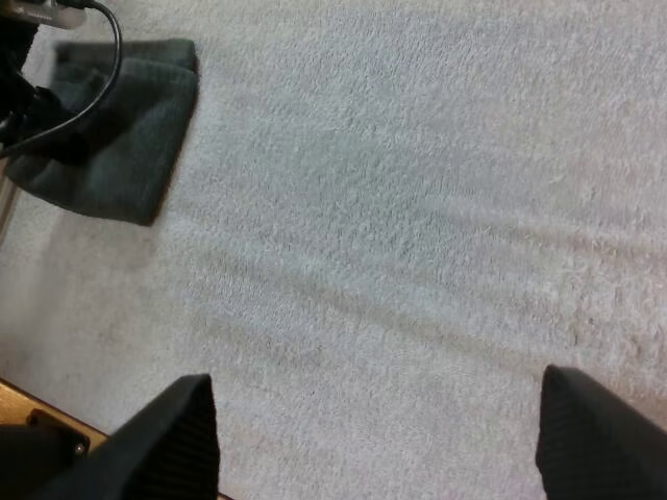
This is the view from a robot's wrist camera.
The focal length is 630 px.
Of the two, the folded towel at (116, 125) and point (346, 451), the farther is the folded towel at (116, 125).
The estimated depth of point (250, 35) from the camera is 51.8 cm.
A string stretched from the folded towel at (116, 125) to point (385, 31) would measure 24.3 cm.
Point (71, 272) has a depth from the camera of 56.1 cm.
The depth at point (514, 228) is 37.1 cm.
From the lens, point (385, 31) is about 45.1 cm away.
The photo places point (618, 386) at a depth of 32.6 cm.
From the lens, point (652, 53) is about 35.5 cm away.
